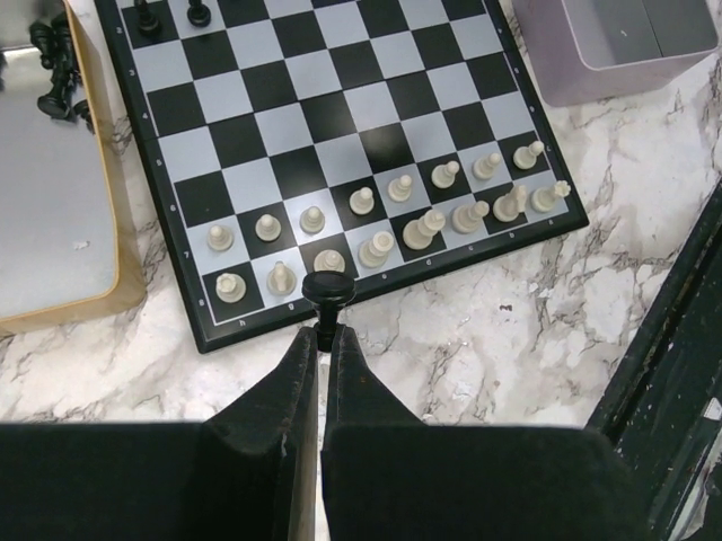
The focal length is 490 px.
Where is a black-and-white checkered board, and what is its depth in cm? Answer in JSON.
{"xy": [306, 100], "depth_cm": 33.2}
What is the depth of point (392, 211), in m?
0.328
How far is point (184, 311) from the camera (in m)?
0.316
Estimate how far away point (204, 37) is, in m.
0.330
